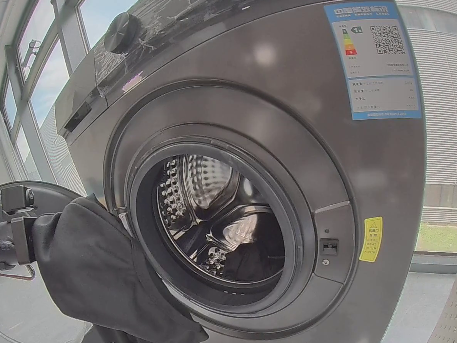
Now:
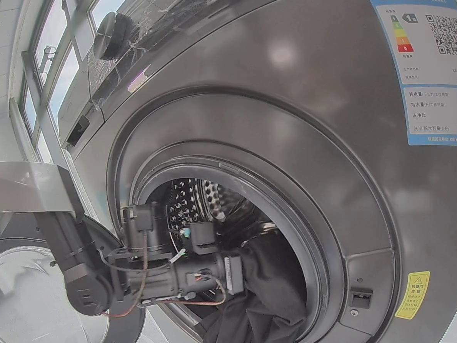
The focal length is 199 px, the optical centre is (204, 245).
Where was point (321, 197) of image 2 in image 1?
[291, 164]
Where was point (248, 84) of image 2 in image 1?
[236, 80]
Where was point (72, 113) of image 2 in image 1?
[73, 100]
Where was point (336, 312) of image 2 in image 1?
[310, 262]
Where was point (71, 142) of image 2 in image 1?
[68, 128]
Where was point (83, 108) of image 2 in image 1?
[87, 95]
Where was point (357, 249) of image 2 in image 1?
[322, 204]
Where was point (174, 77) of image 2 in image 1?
[177, 72]
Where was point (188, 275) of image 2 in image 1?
moved
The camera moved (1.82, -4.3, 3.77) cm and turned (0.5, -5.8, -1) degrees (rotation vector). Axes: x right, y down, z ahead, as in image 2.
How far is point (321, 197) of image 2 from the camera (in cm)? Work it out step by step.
Same point in image 1: (291, 164)
Lens distortion: too large to triangulate
Estimated depth: about 14.3 cm
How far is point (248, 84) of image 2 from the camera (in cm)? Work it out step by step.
Same point in image 1: (236, 80)
Lens distortion: too large to triangulate
Estimated depth: about 12.1 cm
